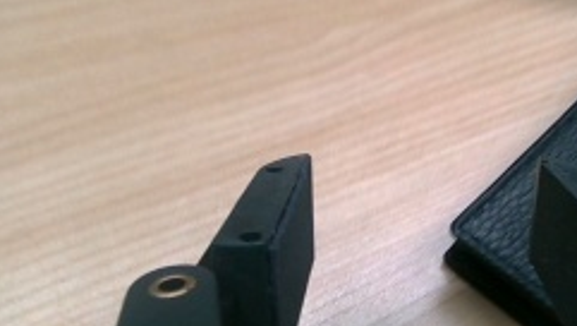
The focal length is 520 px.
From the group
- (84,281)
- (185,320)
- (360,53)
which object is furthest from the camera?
(360,53)

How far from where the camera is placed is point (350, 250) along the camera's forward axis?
0.15 m

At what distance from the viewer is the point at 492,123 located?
0.17 metres

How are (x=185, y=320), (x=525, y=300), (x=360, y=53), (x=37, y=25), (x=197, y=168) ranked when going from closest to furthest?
(x=185, y=320) → (x=525, y=300) → (x=197, y=168) → (x=360, y=53) → (x=37, y=25)

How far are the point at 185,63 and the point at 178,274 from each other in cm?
14.9

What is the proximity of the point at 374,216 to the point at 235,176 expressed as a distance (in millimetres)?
47

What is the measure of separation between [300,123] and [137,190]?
57mm

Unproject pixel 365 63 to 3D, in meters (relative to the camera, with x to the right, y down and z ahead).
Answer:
(0.030, -0.039, 0.201)

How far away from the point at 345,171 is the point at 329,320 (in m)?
0.05

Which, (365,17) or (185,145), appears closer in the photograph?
(185,145)

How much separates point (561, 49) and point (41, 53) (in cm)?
20.7

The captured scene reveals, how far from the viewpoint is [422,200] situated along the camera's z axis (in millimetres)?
157

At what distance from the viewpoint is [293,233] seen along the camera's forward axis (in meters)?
0.08

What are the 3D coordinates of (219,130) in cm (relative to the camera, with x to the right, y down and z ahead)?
(-2.3, -1.1, 18.5)

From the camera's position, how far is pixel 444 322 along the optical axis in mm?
131

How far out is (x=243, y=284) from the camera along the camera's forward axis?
75mm

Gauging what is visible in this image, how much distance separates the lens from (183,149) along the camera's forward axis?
18.1 cm

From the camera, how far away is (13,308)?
0.489 feet

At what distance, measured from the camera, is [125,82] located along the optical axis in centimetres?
20.6

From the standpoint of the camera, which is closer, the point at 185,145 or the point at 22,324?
the point at 22,324

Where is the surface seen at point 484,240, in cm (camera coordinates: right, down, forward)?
(5.0, 2.0, 12.8)

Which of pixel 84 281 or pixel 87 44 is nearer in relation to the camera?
pixel 84 281

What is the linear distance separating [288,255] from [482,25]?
0.17m
